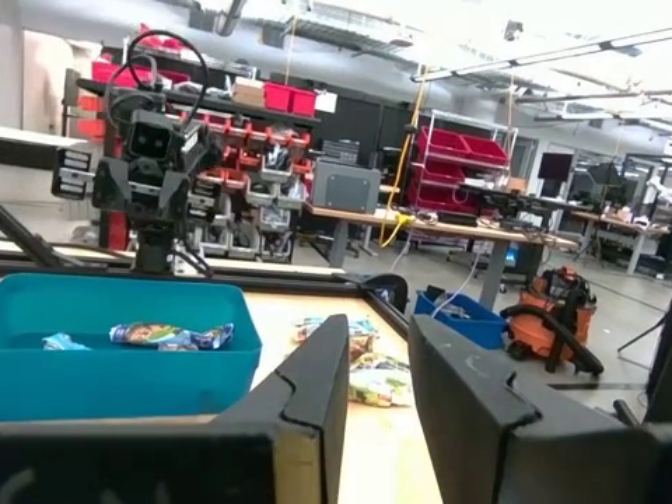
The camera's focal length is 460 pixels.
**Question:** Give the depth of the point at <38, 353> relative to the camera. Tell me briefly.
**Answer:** About 0.34 metres.

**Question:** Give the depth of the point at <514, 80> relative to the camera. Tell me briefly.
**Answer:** About 5.20 metres.

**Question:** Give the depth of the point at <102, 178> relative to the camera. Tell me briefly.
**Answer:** About 0.50 metres.

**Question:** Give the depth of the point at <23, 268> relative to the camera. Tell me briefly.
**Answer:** About 0.64 metres.

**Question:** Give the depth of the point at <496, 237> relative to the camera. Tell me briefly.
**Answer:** About 2.86 metres.

